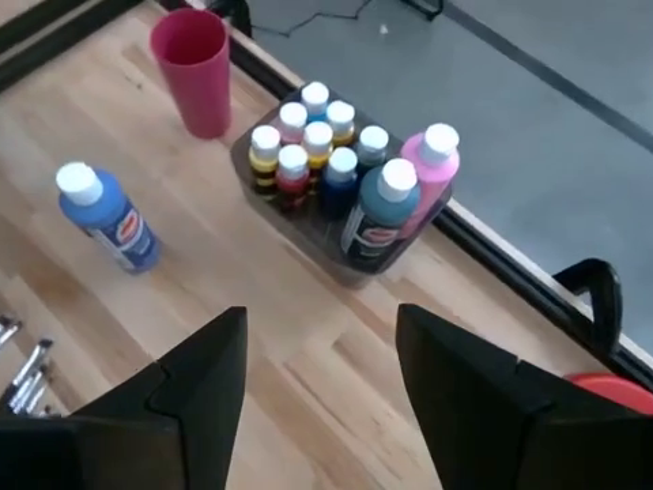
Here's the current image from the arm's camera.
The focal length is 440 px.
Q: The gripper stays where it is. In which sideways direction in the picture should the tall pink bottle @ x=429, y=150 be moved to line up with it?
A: left
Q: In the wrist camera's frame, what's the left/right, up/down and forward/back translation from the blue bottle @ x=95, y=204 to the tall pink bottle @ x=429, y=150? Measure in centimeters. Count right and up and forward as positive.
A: (26.5, 4.4, 0.3)
